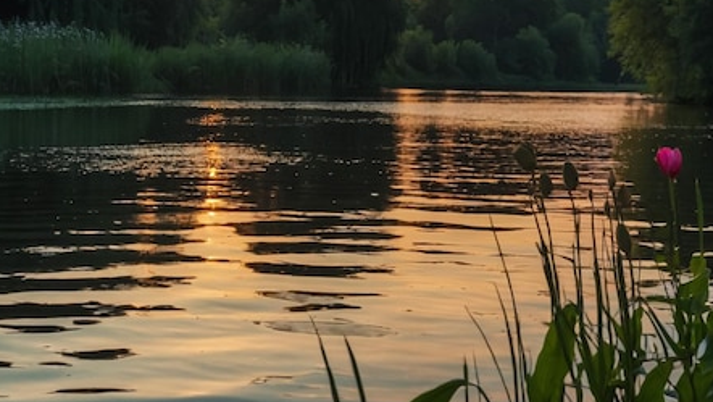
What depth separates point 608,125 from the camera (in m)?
30.1

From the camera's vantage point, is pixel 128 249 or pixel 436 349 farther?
pixel 128 249

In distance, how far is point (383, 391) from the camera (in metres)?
4.96

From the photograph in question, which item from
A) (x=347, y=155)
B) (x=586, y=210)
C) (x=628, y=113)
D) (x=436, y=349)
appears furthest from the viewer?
(x=628, y=113)

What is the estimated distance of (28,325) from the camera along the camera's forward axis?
6151mm

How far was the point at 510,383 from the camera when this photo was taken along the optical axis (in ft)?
16.6

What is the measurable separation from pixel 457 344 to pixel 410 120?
83.0 feet

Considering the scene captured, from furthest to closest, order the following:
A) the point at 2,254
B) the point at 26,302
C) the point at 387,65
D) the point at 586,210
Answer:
the point at 387,65 → the point at 586,210 → the point at 2,254 → the point at 26,302

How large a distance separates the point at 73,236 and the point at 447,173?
7183 mm

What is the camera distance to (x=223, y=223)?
34.3 ft

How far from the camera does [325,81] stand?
163 feet

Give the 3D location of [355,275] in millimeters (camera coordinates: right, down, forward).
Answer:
(-4, 424, 7830)

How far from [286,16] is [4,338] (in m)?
57.8

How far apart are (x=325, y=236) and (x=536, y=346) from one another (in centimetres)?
412

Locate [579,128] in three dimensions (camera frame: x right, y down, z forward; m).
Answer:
(4.60, -1.49, 28.06)

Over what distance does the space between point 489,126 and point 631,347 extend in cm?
2530

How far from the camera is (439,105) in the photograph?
43841 mm

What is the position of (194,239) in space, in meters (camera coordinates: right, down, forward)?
(-1.11, 0.26, 9.42)

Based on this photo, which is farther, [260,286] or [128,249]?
[128,249]

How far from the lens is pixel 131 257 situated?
8432 millimetres

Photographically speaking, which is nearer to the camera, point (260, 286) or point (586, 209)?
point (260, 286)

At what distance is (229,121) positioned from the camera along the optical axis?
26.7 metres

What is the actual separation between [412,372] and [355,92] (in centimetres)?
4994
